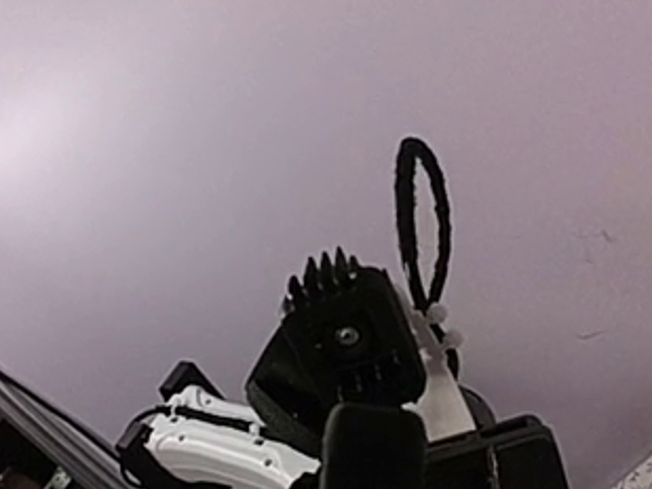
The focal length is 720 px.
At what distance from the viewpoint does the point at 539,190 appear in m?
0.70

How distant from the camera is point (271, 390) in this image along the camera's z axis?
1.051 feet

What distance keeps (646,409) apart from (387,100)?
0.45 meters

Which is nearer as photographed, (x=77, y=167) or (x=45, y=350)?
(x=77, y=167)

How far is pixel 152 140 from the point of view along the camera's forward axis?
0.69m

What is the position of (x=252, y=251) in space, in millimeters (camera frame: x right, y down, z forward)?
(-73, 7, 713)

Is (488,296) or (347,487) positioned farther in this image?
(488,296)

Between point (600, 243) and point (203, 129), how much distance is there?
1.366 ft

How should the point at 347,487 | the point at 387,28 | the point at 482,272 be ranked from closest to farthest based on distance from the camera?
the point at 347,487 → the point at 387,28 → the point at 482,272

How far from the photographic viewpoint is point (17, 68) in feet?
2.20

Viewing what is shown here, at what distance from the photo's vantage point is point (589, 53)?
2.174 feet

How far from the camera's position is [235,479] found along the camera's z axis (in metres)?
0.48

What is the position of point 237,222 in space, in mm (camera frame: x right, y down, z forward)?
(-87, -22, 707)

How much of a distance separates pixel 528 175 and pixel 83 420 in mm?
547

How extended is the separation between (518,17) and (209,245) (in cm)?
37.5

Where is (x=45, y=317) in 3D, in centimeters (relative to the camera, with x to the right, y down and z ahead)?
(-30.3, 7.4, 73.5)

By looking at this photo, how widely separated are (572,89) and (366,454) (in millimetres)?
663

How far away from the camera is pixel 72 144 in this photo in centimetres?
69.1

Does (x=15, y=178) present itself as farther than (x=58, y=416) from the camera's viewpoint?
No

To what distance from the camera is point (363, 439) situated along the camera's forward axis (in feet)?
0.27

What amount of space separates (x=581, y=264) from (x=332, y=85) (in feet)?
1.02

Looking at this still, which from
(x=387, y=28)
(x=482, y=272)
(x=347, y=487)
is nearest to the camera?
(x=347, y=487)

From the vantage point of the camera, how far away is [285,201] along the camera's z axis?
0.70 m
